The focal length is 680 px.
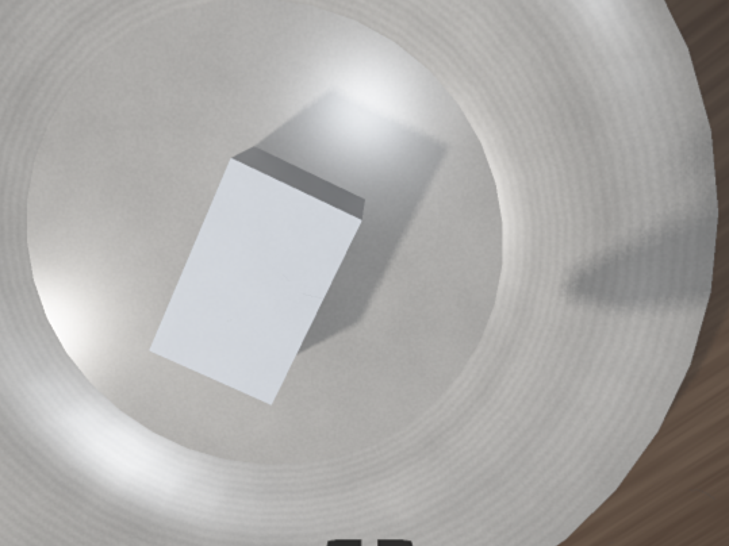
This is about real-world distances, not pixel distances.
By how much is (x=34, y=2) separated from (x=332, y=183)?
0.074 m

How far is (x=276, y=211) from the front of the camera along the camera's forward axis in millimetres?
135

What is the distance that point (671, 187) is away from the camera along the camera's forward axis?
0.472 feet

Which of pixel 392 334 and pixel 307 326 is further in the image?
pixel 392 334

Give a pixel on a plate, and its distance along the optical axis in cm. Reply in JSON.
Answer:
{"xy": [437, 311], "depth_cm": 16.6}

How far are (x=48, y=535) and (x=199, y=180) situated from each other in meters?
0.099

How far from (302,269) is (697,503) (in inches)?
5.03

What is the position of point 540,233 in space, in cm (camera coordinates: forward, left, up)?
(15.6, -4.1, 0.9)

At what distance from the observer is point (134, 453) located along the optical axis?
176 millimetres

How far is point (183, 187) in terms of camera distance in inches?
6.26

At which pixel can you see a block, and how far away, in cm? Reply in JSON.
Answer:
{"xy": [257, 273], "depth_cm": 13.9}

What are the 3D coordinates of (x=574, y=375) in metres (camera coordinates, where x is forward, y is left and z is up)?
(0.161, -0.050, -0.024)

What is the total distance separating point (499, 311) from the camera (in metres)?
0.165

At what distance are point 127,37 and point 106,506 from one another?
11.6 centimetres

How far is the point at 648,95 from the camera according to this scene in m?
0.139

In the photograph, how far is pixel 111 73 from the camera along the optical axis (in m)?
0.152

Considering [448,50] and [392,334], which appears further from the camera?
[392,334]

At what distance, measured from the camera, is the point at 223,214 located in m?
0.135
